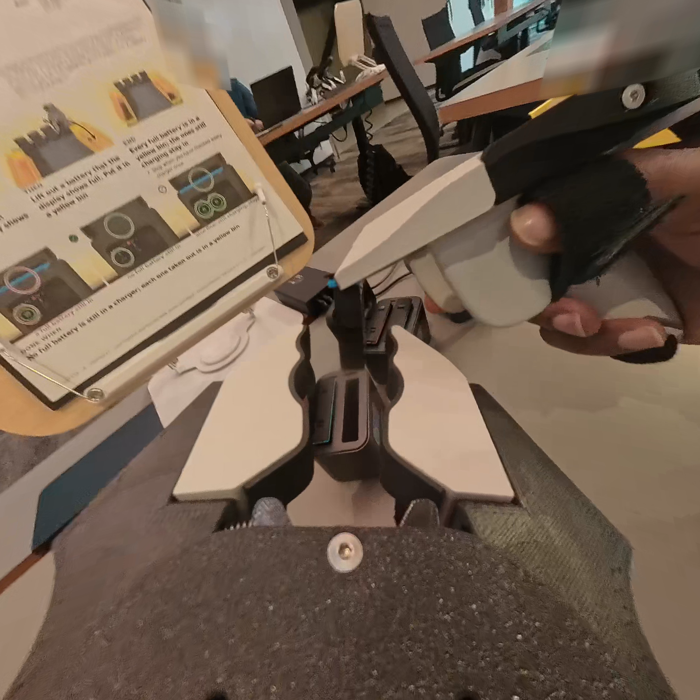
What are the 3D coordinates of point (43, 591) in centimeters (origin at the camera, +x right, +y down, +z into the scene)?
(-27.3, 21.6, 26.2)

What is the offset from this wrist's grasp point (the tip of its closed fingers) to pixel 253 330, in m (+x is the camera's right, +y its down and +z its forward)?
(-0.145, -0.021, 0.301)

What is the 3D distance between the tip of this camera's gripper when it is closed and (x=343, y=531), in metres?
0.101

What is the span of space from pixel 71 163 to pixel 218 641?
1.199 ft

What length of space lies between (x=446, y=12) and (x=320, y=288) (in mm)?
4153

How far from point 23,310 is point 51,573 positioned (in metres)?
0.242

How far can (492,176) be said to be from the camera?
3.30 inches

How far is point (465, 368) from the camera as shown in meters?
0.266

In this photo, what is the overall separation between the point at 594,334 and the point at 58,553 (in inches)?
17.63

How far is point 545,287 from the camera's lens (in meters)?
0.101

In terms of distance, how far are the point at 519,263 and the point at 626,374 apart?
0.188 m

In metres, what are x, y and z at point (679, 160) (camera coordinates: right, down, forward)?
(0.091, -0.052, 0.081)

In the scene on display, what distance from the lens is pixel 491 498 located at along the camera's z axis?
0.062 m

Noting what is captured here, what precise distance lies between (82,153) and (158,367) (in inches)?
7.66

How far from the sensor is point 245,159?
0.992ft

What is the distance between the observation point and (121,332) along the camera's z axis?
0.269 meters

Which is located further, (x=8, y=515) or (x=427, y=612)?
(x=8, y=515)

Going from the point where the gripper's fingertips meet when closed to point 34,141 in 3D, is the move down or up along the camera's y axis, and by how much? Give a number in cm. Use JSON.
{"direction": "up", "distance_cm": 16.3}

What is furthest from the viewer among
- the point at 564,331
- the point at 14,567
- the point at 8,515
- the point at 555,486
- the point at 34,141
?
the point at 8,515

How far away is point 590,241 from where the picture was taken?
80mm

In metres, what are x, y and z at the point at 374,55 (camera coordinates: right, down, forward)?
(0.076, -0.907, 0.906)

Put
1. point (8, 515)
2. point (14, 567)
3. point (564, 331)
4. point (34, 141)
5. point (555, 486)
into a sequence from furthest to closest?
point (8, 515)
point (14, 567)
point (34, 141)
point (564, 331)
point (555, 486)

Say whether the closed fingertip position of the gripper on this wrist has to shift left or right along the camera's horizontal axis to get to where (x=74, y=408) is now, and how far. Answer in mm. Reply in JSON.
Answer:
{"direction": "left", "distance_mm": 244}

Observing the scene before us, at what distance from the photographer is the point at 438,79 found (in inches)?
114.74

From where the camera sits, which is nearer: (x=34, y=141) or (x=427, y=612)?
(x=427, y=612)

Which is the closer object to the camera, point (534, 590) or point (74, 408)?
point (534, 590)

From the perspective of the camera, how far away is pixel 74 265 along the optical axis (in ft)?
0.841
